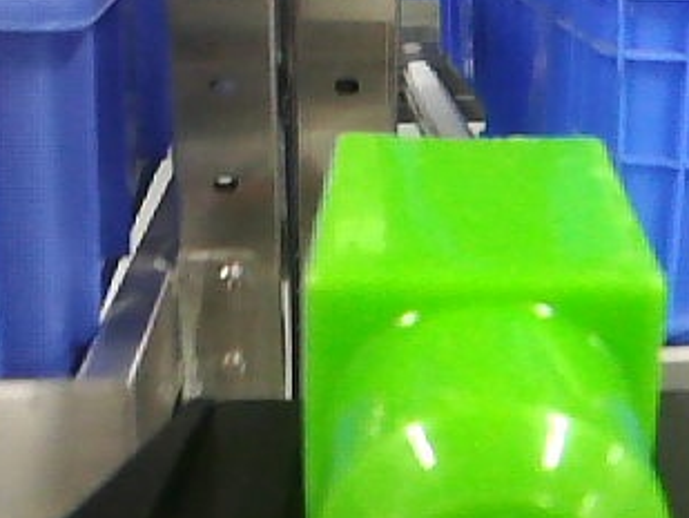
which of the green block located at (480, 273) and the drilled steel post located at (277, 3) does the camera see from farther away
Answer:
That would be the drilled steel post.
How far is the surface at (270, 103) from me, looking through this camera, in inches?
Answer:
Looks like 20.5in.
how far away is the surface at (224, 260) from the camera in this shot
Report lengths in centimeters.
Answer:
The depth is 54.6cm.
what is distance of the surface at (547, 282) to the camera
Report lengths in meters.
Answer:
Roughly 0.087m from the viewpoint.
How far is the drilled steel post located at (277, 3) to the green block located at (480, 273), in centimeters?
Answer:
The distance is about 43.3cm.
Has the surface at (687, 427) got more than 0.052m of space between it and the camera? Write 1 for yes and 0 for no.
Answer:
1
